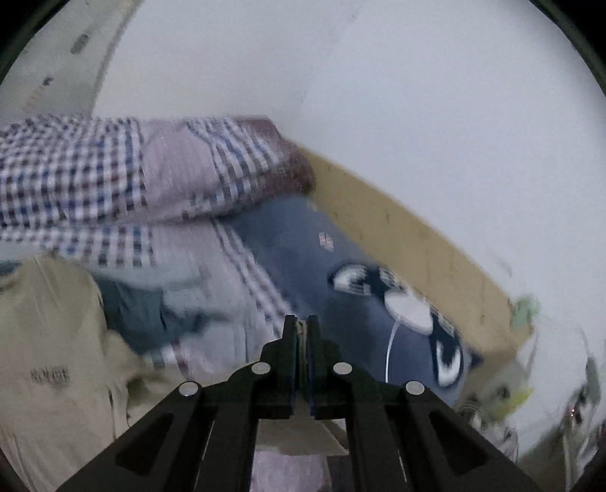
Q1. Which of these two is further from the camera: the grey-blue plush pillow at (341, 273), the white wall at (378, 94)?
A1. The white wall

Q2. Nearer to camera: the rolled checked quilt at (125, 170), or the pale wooden headboard at (416, 242)?
A2. The rolled checked quilt

Q3. Which is at a greater distance from the camera, the point at (116, 203) or the teal-grey garment at (151, 302)?
A3. The point at (116, 203)

